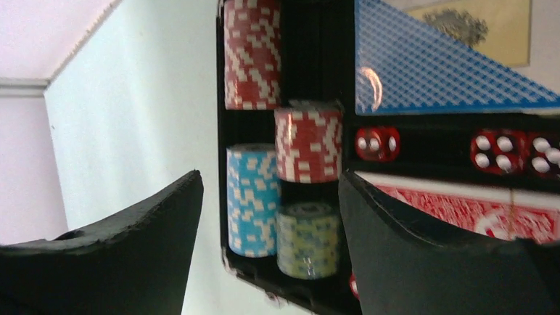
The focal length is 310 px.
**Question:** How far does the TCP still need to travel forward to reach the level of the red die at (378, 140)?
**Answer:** Looks like 0.021 m.

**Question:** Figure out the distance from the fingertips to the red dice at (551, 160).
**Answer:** Something like 0.113 m.

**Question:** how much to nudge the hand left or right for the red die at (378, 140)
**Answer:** Maybe 0.056 m right.

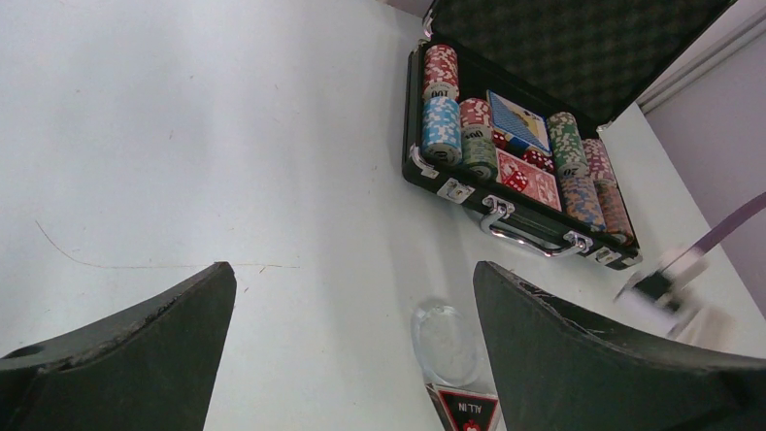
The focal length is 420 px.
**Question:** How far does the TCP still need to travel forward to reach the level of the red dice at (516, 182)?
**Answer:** Looks like 0.228 m.

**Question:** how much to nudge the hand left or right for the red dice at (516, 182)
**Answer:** Maybe 0.170 m right.

